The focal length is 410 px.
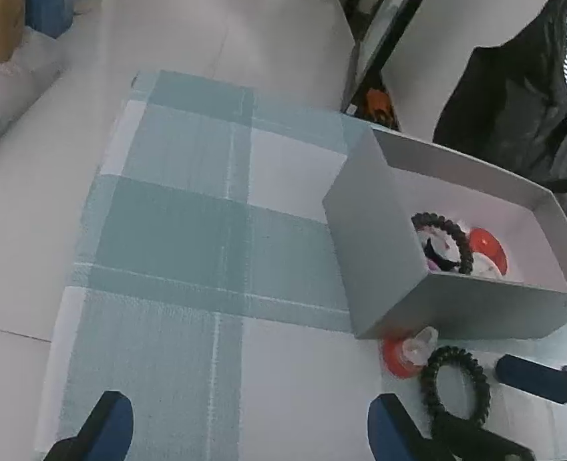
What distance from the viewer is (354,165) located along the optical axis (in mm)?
229

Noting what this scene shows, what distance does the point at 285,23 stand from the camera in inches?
59.62

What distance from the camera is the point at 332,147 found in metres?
0.305

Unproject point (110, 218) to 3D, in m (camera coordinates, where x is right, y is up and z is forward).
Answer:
(-0.087, 0.008, 0.196)

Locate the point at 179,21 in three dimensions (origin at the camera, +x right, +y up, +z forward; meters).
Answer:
(-0.335, 0.739, 1.267)

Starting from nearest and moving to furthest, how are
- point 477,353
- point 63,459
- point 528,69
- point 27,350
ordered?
point 63,459 < point 477,353 < point 528,69 < point 27,350

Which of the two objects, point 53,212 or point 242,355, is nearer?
point 242,355

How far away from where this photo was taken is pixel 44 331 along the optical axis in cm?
53.4

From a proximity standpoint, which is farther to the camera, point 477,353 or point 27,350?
point 27,350

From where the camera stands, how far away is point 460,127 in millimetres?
576

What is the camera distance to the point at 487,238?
0.297 meters

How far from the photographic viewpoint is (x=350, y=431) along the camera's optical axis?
172 mm

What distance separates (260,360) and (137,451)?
0.226ft

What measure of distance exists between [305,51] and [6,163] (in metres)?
1.073

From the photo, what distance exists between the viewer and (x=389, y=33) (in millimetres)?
896

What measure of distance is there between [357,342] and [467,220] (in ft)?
0.501

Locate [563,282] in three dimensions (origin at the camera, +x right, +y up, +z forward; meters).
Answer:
(0.214, -0.029, 0.259)

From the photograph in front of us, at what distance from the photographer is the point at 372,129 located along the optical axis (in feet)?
0.721

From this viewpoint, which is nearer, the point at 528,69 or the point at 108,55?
the point at 528,69

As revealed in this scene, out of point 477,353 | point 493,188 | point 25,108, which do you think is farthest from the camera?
point 25,108

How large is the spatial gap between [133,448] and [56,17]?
1.213 metres

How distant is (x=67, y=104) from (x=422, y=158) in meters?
0.878

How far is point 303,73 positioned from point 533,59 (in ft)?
3.178
